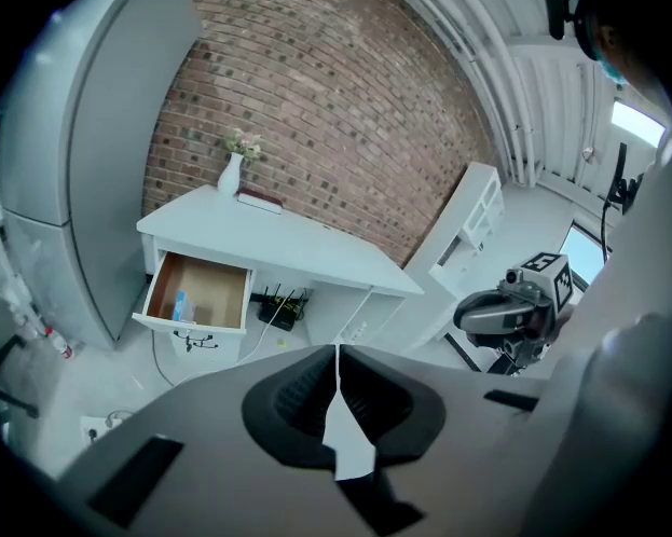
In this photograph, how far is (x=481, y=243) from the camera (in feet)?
6.357

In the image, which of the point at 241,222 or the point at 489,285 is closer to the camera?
the point at 241,222

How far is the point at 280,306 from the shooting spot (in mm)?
1341

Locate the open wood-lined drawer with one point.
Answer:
(214,294)

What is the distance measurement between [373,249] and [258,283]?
3.078 feet

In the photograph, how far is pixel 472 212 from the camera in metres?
1.303

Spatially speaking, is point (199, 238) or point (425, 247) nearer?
point (199, 238)

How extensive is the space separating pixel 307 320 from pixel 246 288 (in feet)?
3.065

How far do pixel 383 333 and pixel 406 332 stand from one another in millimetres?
294

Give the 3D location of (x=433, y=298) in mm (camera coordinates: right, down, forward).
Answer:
(967, 298, 1472)

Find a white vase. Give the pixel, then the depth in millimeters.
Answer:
(230, 175), 696 millimeters

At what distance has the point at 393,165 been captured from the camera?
1.124m

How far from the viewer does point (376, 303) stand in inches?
45.86

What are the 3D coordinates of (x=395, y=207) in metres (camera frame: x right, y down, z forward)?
(0.535, -0.553, 1.374)

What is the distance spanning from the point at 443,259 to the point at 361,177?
6.070ft

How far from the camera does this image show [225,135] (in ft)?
2.098

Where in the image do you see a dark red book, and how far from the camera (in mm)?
(260, 201), 792 mm

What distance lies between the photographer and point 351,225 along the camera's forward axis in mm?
1306

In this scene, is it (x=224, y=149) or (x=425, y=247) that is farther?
(x=425, y=247)

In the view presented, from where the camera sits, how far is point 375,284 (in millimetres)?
761
